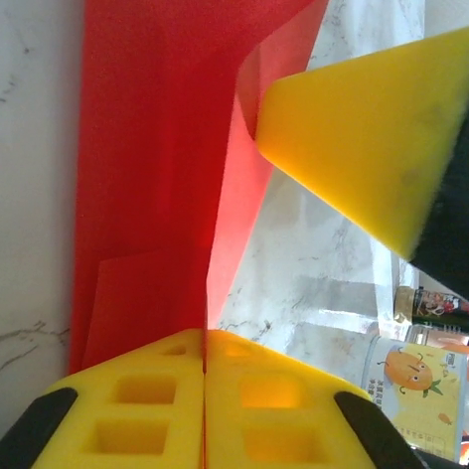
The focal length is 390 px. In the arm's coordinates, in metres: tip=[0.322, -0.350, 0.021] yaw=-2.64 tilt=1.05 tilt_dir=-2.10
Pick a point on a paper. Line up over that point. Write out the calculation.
Paper: pixel (153, 171)
Going straight down, the gripper lands at: (173, 341)
Gap right in the image ≈ -0.012 m
Gap up in the image ≈ 0.043 m
Image right, in the arm's axes = (cos(yaw), sin(yaw)) = (cos(-2.64), sin(-2.64)) = (-0.877, -0.481)
Image up, in the arm's axes = (-sin(yaw), cos(yaw)) = (0.481, -0.877)
Move = gap right × image right + gap up × image up = -0.012 × (-0.877, -0.481) + 0.043 × (0.481, -0.877) = (0.031, -0.032) m
Goal = tip + move = (0.322, -0.350) + (0.031, -0.032) = (0.353, -0.382) m
Length of the move = √(0.031² + (-0.032)²) = 0.045 m
Lined up before the move (within 0.02 m)? 0.045 ≥ 0.02, so no
